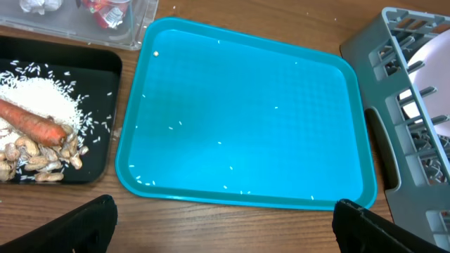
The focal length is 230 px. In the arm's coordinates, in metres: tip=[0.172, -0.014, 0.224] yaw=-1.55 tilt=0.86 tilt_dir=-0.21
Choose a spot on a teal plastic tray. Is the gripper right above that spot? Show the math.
Teal plastic tray: at (244, 133)
Where the gripper would land: (179, 213)
Error right in the picture ≈ 0.092 m
Error up in the picture ≈ 0.122 m
Picture right, in the arm's axes = (cos(yaw), sin(yaw)) = (cos(-1.55), sin(-1.55)) = (0.021, -1.000)
Picture up, in the arm's axes = (-sin(yaw), cos(yaw)) = (1.000, 0.021)
Move = error right × picture right + error up × picture up = 0.092 × (0.021, -1.000) + 0.122 × (1.000, 0.021) = (0.124, -0.089) m
Target = tip + move = (0.172, -0.014) + (0.124, -0.089) = (0.296, -0.103) m
Length of the move = √(0.124² + (-0.089)²) = 0.153 m
Lined up (within 0.02 m)? 0.153 ≥ 0.02, so no
